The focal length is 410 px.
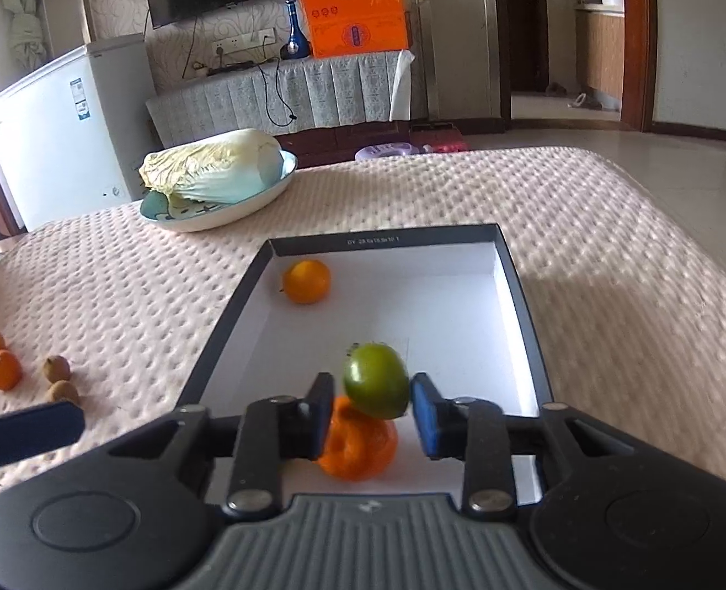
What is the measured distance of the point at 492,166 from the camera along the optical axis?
462 millimetres

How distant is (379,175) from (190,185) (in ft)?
0.733

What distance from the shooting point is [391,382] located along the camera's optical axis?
0.137 metres

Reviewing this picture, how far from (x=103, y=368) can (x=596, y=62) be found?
11.370 feet

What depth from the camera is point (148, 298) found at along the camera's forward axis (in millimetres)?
336

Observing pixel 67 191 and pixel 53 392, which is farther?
pixel 67 191

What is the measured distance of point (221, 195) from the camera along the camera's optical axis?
43.1 centimetres

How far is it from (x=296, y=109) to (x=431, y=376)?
1649mm

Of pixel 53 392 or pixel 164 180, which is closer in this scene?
pixel 53 392

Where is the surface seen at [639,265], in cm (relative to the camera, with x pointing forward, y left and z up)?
(27.6, -22.4, 2.2)

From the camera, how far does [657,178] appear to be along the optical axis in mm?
1493

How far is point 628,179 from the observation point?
449mm

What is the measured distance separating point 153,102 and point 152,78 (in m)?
0.445

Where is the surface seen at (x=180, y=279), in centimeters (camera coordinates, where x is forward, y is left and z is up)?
(35.5, 17.0, 1.3)

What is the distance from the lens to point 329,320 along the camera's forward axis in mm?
277

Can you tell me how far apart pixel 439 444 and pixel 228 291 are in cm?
27.0

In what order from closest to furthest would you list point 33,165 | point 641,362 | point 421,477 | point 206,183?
point 421,477 → point 641,362 → point 206,183 → point 33,165

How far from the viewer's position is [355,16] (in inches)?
53.37

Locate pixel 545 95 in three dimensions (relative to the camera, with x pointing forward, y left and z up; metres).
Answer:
(2.713, -1.439, 1.567)

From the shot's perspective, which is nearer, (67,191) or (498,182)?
(498,182)

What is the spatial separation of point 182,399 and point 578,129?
8.295 ft

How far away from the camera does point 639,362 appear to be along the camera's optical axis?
0.207 metres

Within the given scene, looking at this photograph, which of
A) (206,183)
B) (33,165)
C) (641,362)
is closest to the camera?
(641,362)
